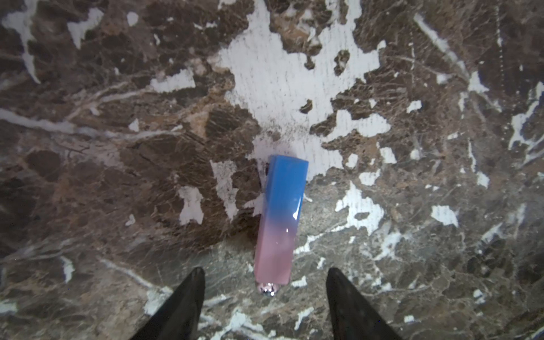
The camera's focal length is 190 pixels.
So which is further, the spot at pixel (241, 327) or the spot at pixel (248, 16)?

The spot at pixel (241, 327).

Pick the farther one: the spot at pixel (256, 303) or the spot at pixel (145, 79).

The spot at pixel (256, 303).

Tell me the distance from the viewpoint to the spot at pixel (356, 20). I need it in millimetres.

114 mm.

